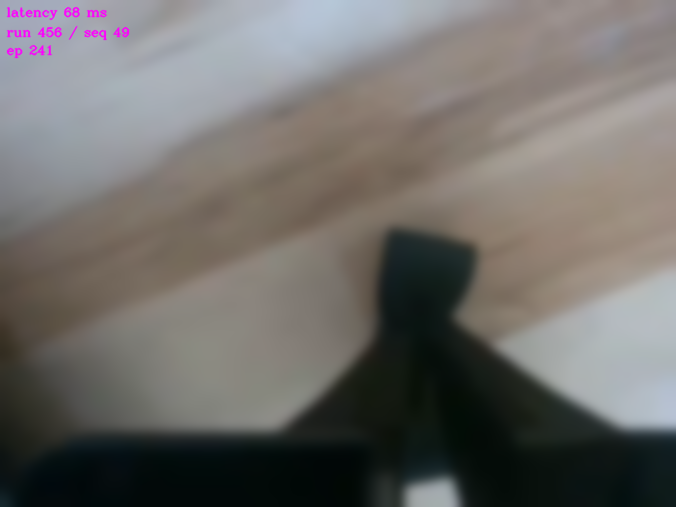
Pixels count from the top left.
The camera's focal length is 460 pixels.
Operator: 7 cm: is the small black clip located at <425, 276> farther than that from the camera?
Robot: yes
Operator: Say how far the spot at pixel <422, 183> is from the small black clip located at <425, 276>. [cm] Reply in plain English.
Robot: They're about 2.0 cm apart.
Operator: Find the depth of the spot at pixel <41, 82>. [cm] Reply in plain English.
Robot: Close to 9.2 cm.
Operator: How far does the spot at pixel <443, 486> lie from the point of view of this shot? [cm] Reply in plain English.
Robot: I'd estimate 11.7 cm.
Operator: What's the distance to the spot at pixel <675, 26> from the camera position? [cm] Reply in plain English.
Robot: 8.9 cm or so.
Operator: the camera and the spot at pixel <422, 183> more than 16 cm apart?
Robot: no
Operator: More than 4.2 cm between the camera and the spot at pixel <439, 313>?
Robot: yes
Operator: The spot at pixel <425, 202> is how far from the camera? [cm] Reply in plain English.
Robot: The camera is 9.9 cm from the spot at pixel <425, 202>.
